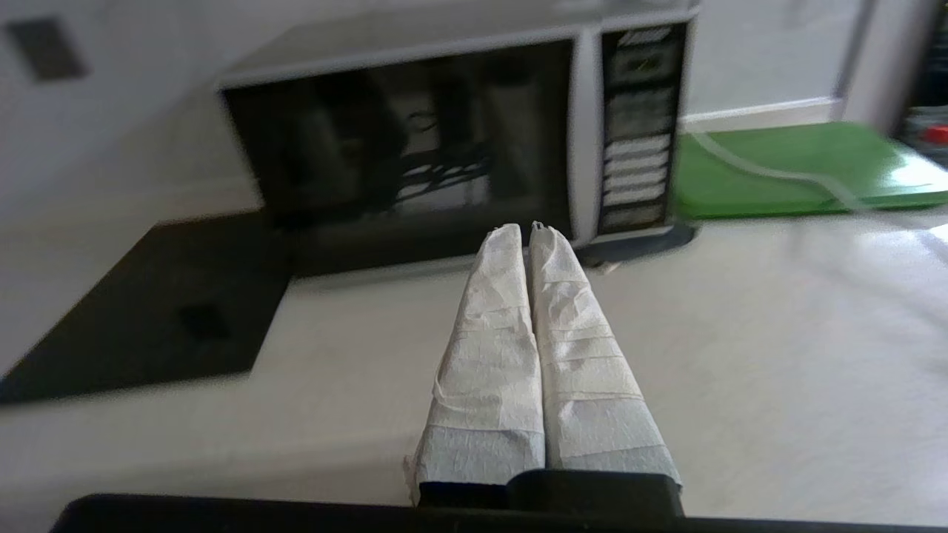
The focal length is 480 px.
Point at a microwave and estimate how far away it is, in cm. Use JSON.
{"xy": [446, 119], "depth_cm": 50.6}
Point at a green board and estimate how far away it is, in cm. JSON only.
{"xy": [890, 176], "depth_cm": 64.0}
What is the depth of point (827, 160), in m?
0.70
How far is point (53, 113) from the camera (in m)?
0.81
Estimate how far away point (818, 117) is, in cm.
85.7
